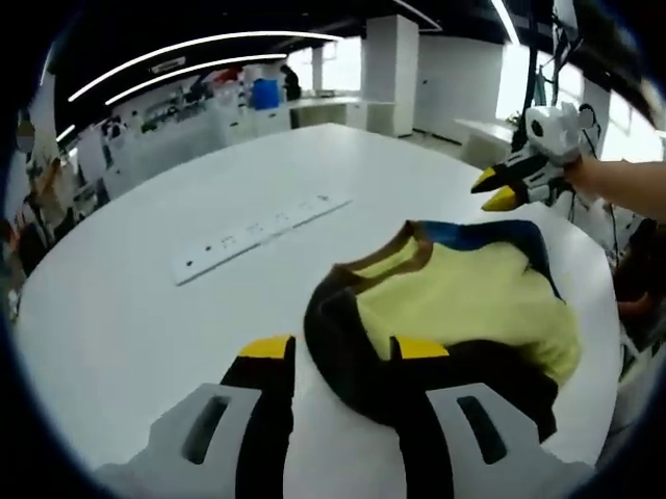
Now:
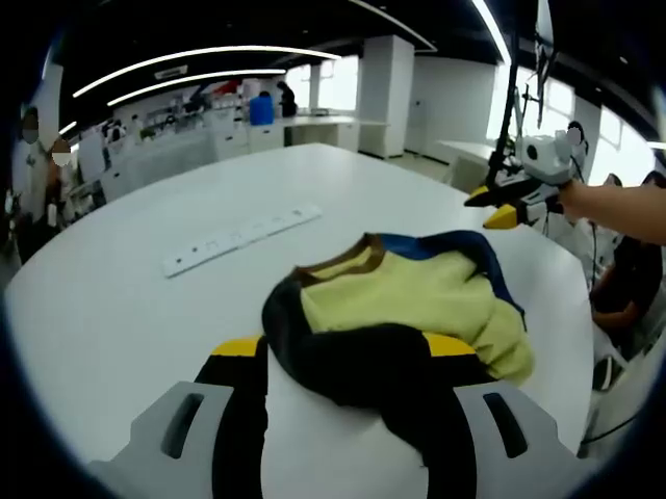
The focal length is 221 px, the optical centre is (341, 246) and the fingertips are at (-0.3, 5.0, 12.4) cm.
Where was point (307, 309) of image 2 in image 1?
[364, 317]
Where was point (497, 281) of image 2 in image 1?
[546, 272]
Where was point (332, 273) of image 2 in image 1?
[379, 271]
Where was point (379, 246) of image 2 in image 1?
[424, 237]
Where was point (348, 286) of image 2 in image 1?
[401, 287]
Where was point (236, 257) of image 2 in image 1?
[259, 254]
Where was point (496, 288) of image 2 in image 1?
[550, 281]
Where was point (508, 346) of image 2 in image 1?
[565, 345]
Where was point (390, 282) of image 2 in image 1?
[444, 278]
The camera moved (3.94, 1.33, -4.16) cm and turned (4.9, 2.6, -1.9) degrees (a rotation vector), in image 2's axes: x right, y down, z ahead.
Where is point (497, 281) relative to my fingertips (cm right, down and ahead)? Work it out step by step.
Same point in image 1: (546, 272)
Lens distortion: too large to triangulate
Depth ~ 22.9 cm
Right of the camera ~ 20.0 cm
Down from the camera ~ 4.5 cm
Offset = (right, down, depth) - fingertips = (20.0, 4.5, 22.9) - (-0.3, 5.0, 12.4) = (20.3, -0.5, 10.5) cm
Between the fingers? no
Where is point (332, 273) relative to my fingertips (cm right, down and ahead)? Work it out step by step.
Same point in image 1: (379, 271)
Lens distortion: small
With the camera's turn undone = (379, 271) rotated by (-4.9, -2.6, 1.9) degrees = (368, 291)
Shift in x = 368 - 332 = 36 px
Pixels from centre = 368 - 341 = 27 px
Depth = (focal length * move right - pixels from centre * move ahead) / shift = (221 * 3.94 - 27 * (-4.16)) / 36 = (870.74 - (-112.32)) / 36 = 983.06 / 36 = 27.3 cm
Right of the camera = (x - centre x) * depth / focal length = (332 - 341) * 27.3 / 221 = -1.1 cm
Down from the camera = (y - centre y) * depth / focal length = (273 - 246) * 27.3 / 221 = 3.3 cm
Offset = (right, down, depth) - fingertips = (-1.1, 3.3, 27.3) - (-0.3, 5.0, 12.4) = (-0.8, -1.7, 14.9) cm
Between the fingers? no
